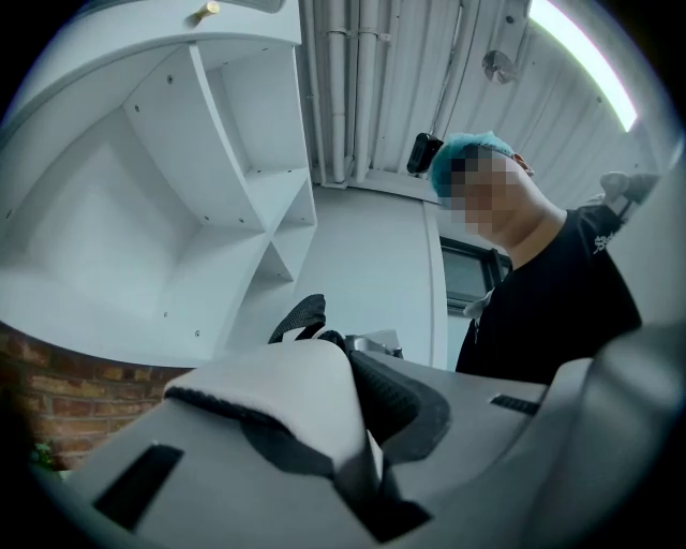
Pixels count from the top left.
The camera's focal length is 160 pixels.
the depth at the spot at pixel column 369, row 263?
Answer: Approximately 106.7 centimetres
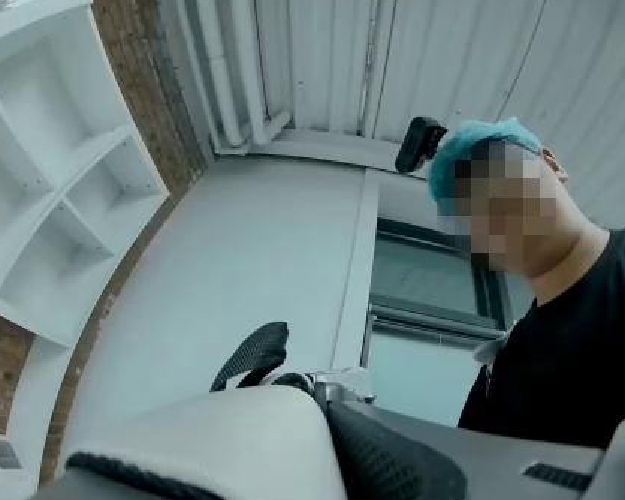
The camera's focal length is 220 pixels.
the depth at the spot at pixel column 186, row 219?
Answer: Approximately 119.5 centimetres
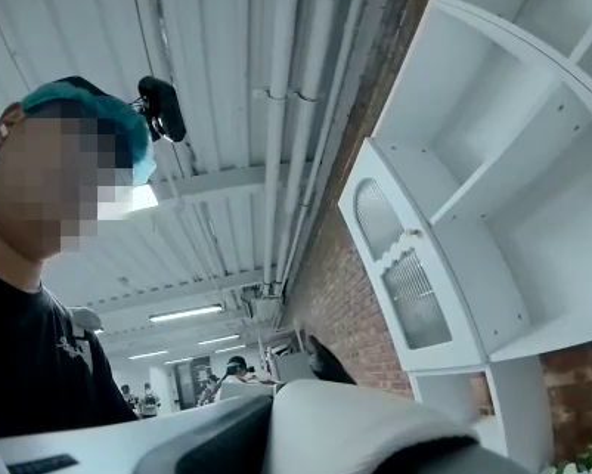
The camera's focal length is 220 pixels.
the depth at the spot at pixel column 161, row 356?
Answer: Approximately 306.6 centimetres
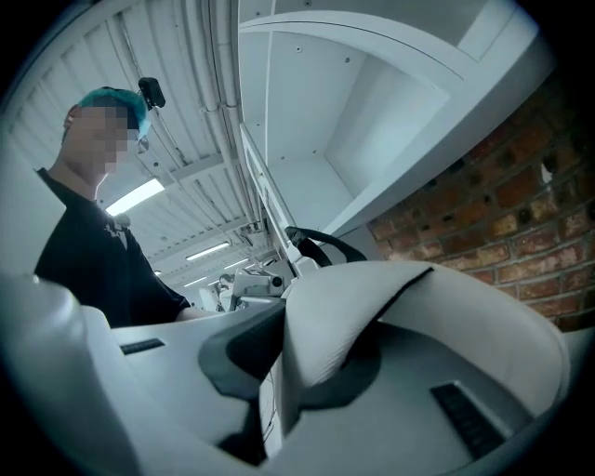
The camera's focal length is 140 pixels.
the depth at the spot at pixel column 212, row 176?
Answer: Approximately 185.6 centimetres
